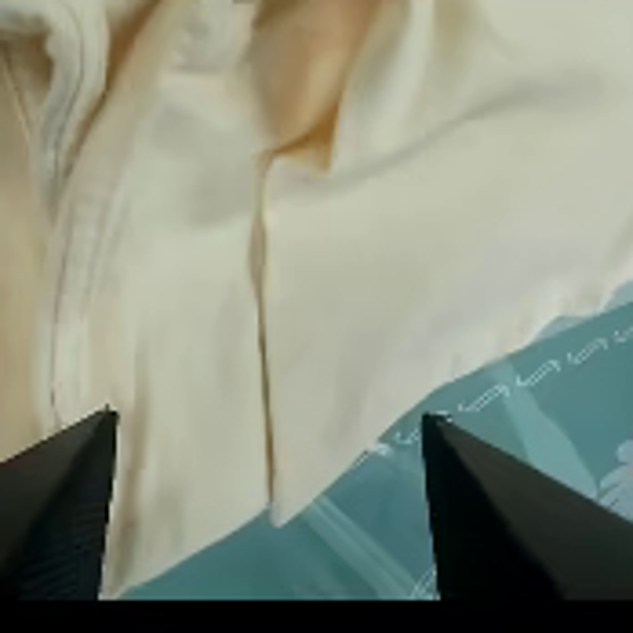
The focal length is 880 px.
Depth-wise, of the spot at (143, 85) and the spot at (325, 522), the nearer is the spot at (143, 85).
